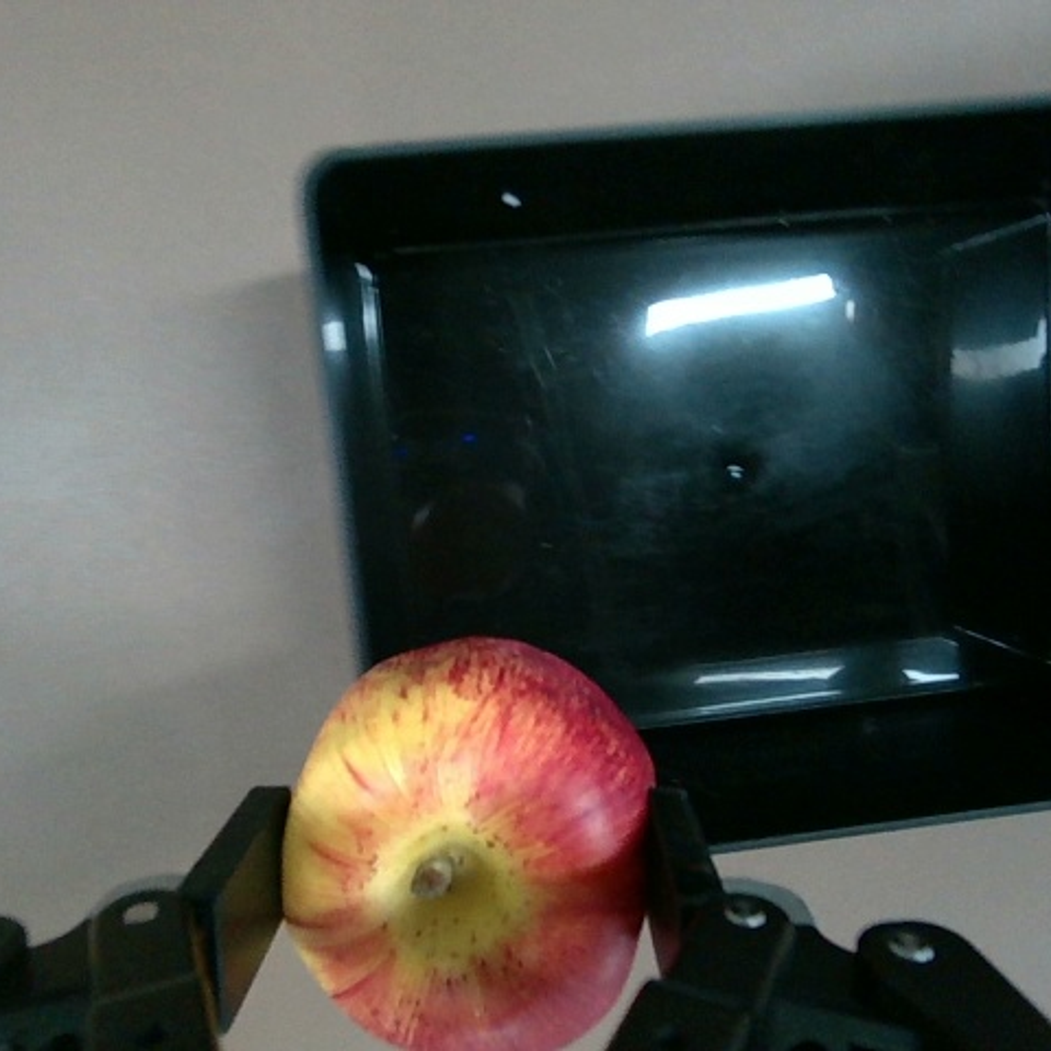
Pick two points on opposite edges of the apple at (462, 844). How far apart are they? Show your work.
Physical span ≈ 6.0 cm
Opposite edges: (286, 831), (642, 858)
Span in the image = √((642 − 286)² + (858 − 831)²) = 357 px
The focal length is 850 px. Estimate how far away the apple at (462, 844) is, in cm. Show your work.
Distance = focal length × physical span / span in the image = 850 × 6.0 / 357 = 14.3 cm
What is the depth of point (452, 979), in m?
0.136
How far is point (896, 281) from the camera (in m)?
0.372
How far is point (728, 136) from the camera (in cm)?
25.3
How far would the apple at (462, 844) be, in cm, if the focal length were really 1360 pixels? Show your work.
Distance = focal length × physical span / span in the image = 1360 × 6.0 / 357 = 22.9 cm
